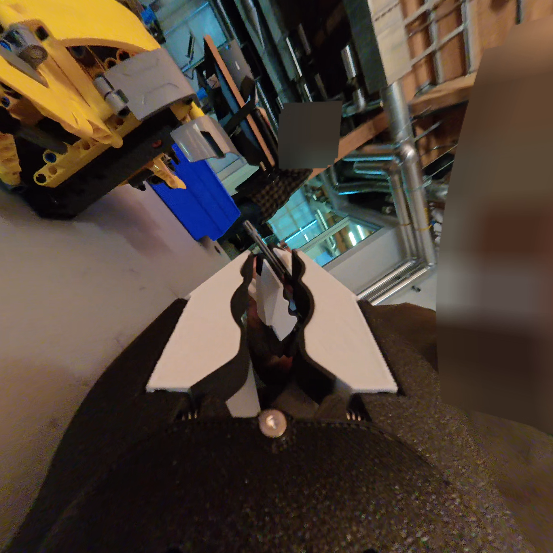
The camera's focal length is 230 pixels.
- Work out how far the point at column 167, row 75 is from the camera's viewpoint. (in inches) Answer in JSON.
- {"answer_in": 4.5}
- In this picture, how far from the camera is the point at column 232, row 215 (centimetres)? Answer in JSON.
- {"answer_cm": 43.5}
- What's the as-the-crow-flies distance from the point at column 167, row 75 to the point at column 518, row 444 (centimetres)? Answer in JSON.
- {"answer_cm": 38.4}
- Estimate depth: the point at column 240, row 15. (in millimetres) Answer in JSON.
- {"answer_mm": 4413}
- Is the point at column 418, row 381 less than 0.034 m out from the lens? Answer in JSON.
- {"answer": false}
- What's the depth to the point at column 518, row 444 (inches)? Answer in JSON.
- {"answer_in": 8.3}
